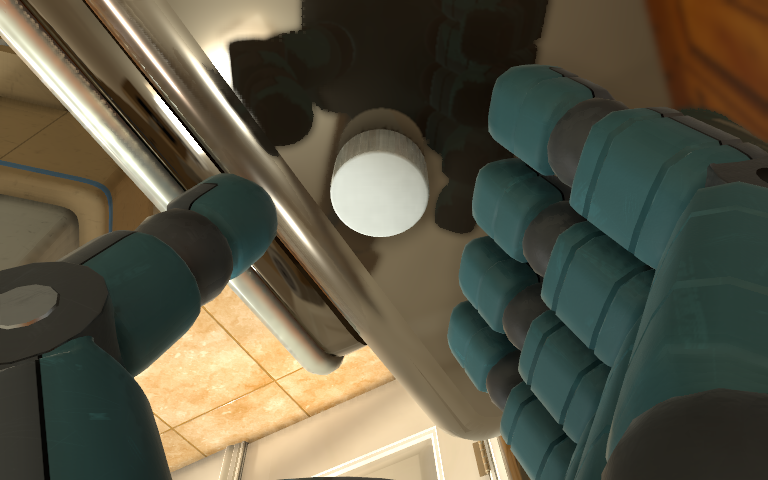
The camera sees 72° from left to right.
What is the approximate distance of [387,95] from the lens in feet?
0.632

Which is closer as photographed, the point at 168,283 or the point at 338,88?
the point at 168,283

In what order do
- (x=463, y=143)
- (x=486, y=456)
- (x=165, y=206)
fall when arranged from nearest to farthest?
1. (x=463, y=143)
2. (x=165, y=206)
3. (x=486, y=456)

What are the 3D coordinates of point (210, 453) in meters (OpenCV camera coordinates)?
(-0.607, 0.747, 1.856)

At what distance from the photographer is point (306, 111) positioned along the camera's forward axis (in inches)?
7.74

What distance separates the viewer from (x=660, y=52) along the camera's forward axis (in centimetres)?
18.3

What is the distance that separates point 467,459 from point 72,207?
1064mm

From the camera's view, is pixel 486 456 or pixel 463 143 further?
pixel 486 456

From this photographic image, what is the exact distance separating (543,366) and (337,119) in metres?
0.114

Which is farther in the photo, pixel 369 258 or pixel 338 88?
pixel 369 258

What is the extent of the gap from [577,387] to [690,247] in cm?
7.0

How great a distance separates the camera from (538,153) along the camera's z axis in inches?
5.24

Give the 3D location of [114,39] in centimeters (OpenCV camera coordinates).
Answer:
(-11.2, -8.3, 22.1)

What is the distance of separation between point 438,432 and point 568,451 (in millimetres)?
1400

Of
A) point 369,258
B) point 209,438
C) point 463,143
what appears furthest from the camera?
point 209,438

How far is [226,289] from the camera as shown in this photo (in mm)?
1493

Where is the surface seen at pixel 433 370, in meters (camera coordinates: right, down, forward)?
(0.025, 0.067, 0.271)

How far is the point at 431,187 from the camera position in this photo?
213 millimetres

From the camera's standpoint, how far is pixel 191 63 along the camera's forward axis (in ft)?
0.614

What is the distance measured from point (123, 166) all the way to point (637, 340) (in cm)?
23.8

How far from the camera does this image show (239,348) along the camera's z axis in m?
1.610

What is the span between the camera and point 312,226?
224mm

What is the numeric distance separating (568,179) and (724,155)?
0.036 metres
